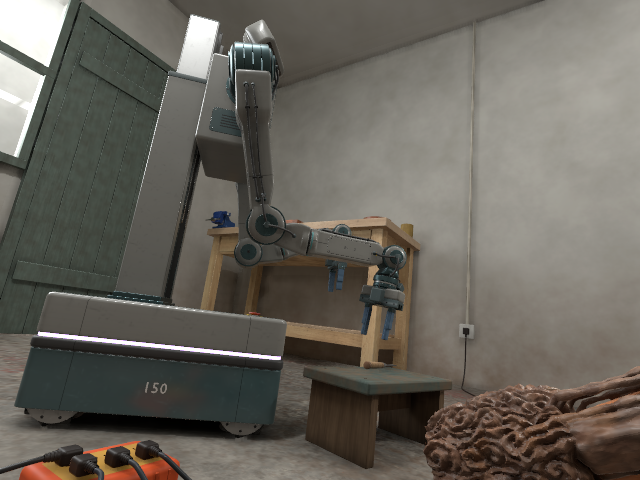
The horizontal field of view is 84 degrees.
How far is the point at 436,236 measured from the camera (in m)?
2.462

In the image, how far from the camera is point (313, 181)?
125.36 inches

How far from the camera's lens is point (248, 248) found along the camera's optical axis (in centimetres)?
125.6

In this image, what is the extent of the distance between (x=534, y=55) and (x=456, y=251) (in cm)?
142.8

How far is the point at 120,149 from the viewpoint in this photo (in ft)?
8.061

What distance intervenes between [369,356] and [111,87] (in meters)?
2.398

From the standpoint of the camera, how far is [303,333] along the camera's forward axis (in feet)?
7.163

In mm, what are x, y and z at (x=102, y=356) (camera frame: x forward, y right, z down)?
(739, -448, 240)

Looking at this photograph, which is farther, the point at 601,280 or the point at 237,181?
the point at 601,280

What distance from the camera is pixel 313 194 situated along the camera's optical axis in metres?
3.146

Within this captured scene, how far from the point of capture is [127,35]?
2.509 m

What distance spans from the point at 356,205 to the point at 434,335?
3.763 feet

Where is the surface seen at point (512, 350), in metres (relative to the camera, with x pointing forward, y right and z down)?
(2.055, 1.103, 0.633)

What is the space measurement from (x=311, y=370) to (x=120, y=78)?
2533 mm

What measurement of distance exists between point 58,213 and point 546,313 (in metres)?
2.890

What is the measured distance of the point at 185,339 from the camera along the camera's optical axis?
2.558 ft

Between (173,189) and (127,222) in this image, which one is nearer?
(173,189)

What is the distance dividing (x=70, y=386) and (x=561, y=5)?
3.288m

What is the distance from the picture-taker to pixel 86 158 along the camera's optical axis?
2.276 metres

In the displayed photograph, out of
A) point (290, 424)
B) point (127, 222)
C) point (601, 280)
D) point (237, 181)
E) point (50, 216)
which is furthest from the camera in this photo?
point (127, 222)

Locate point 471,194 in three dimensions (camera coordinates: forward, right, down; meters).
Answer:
(2.390, 1.009, -0.303)

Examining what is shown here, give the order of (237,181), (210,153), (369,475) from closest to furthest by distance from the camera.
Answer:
(369,475) < (210,153) < (237,181)

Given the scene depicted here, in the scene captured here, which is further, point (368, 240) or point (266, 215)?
point (368, 240)
